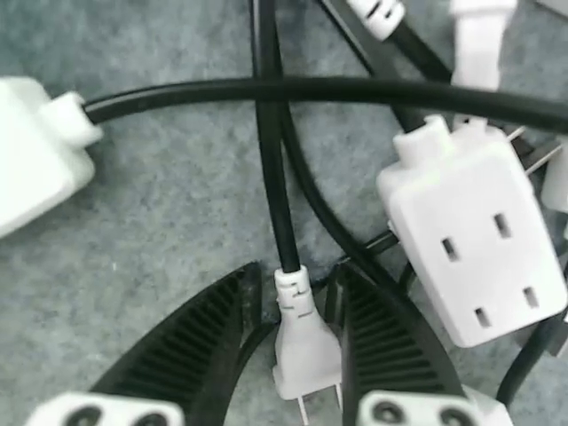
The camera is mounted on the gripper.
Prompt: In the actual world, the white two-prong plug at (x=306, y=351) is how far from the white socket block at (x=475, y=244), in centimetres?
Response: 5.7

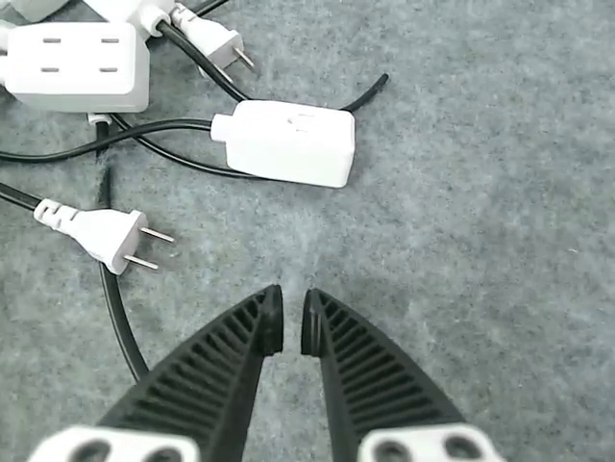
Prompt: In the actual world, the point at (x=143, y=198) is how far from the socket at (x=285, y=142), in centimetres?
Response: 6.7

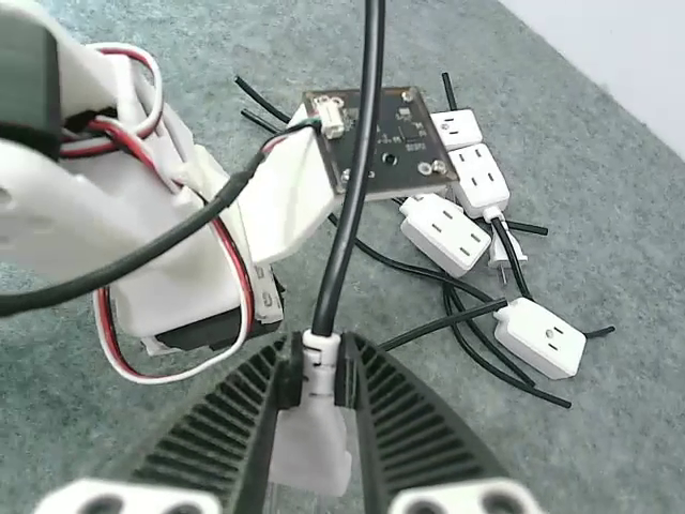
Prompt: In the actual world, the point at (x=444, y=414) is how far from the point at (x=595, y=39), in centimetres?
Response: 45.1

